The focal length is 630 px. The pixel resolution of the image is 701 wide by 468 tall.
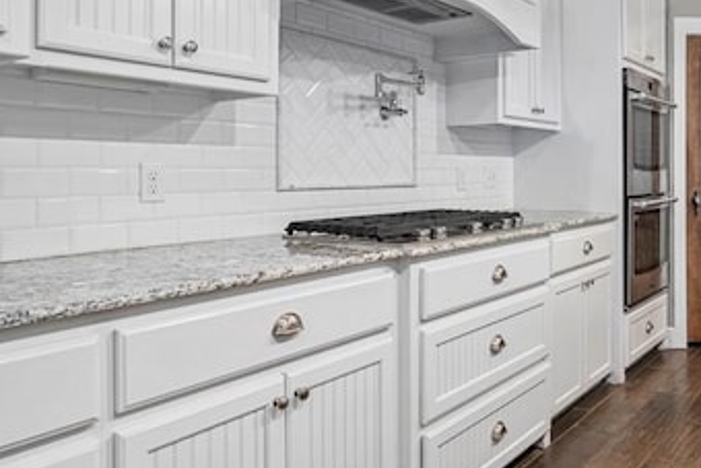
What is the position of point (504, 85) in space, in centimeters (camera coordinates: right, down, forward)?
(72, -70, 283)

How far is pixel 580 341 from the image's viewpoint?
2836mm

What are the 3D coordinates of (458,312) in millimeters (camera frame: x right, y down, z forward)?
(352, 247, 2005)

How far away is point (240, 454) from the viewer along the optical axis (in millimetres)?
1480

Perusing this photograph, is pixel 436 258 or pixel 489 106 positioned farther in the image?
pixel 489 106

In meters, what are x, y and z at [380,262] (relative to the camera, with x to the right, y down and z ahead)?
(0.09, 0.08, 1.78)

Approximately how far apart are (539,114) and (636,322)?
128 cm

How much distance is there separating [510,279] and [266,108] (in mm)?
1045

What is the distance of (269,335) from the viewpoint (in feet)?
4.95

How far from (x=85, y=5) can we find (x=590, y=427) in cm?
245

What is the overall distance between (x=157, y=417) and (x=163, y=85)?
0.93 m

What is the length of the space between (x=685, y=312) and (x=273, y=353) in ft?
10.5

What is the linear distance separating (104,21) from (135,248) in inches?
25.8

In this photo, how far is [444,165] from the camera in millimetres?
2995

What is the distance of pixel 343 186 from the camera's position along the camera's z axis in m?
2.50

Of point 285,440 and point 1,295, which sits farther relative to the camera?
point 285,440

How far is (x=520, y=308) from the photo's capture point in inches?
89.8

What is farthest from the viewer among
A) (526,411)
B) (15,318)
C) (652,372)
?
(652,372)

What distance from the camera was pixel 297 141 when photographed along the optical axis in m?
2.34

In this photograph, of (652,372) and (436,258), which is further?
(652,372)

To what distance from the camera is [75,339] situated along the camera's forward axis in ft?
4.00

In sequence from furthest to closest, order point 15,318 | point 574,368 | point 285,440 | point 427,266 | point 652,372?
1. point 652,372
2. point 574,368
3. point 427,266
4. point 285,440
5. point 15,318

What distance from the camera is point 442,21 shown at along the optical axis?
8.17 ft
